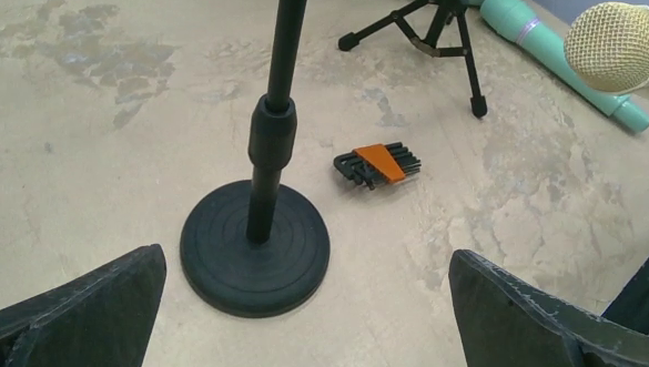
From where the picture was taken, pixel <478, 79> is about 482 mm away.
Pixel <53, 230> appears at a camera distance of 342 mm.
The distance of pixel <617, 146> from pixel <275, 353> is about 425 mm.
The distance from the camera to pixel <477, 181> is 444 mm.
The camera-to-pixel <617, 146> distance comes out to 509 mm.
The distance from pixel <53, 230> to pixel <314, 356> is 205 mm.
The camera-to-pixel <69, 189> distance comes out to 363 mm.
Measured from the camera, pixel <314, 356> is 323 mm away.
